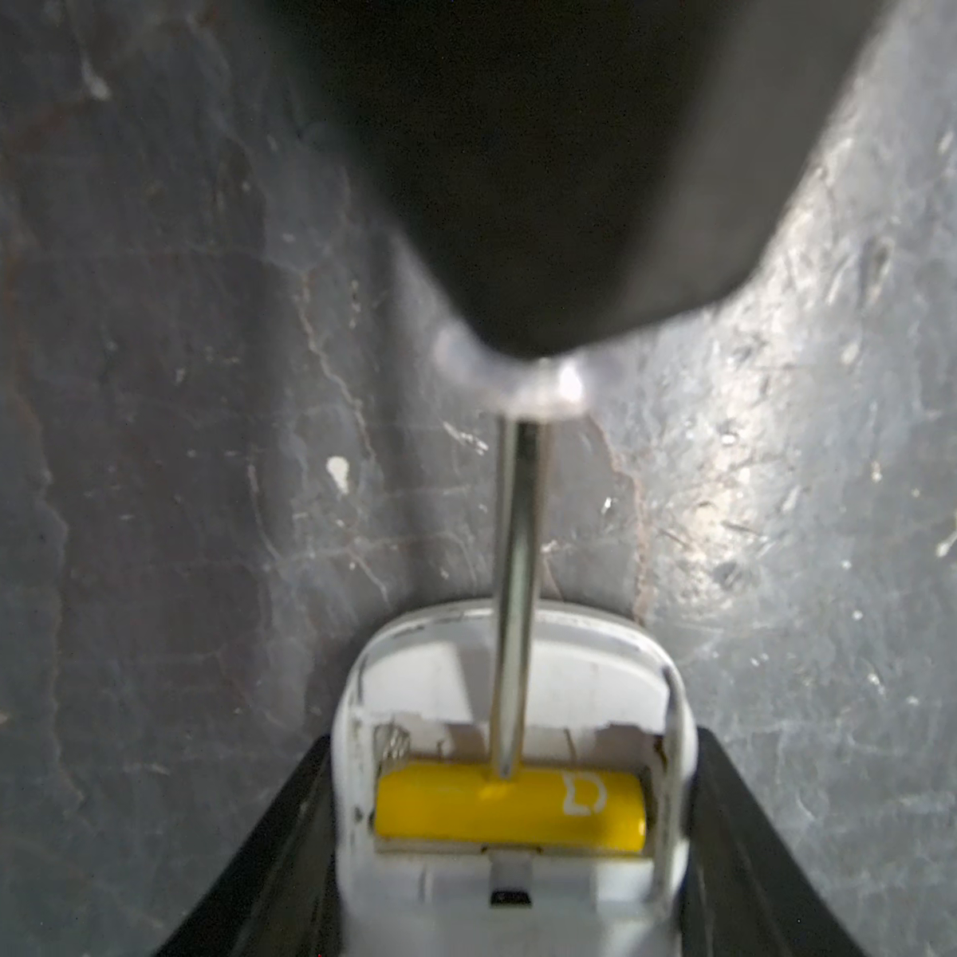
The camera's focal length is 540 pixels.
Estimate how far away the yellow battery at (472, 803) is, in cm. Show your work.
True size ≈ 4.2 cm
Edge pixels: (376, 797), (645, 814)
Apparent size = sqrt((645 - 376)^2 + (814 - 797)^2) = 270 px
Depth = focal length * true size / apparent size = 540 * 4.2 / 270 = 8.4 cm
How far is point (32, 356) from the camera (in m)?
0.080
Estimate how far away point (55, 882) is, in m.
0.103
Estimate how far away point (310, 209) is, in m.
0.076
